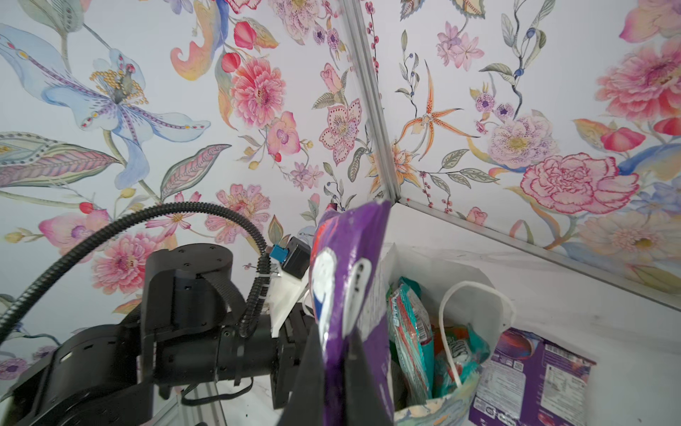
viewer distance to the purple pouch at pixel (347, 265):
7.2 cm
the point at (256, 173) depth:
56.3 cm
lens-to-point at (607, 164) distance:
40.8 cm
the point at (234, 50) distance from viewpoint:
46.9 cm
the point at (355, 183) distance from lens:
76.8 cm
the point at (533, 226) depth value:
55.8 cm
